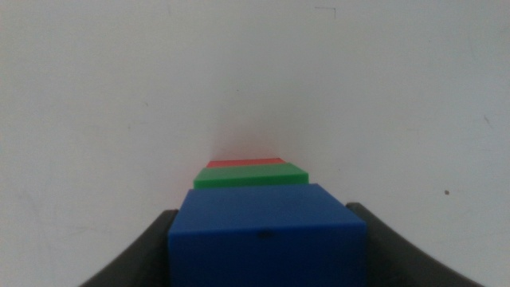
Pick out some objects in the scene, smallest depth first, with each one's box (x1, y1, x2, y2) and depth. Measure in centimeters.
1. green block: [194, 163, 308, 189]; 20.5 cm
2. red block: [206, 158, 285, 167]; 23.9 cm

